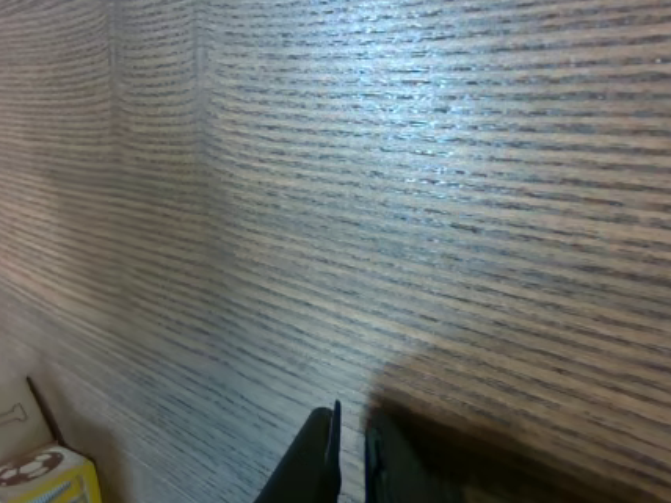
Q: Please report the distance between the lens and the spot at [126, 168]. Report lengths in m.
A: 0.134 m
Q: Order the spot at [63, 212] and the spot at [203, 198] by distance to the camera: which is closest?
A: The spot at [203, 198]
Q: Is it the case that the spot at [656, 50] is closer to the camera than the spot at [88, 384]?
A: Yes
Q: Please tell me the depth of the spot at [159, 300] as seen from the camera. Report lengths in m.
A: 0.136 m
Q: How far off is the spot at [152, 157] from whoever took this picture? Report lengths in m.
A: 0.126 m
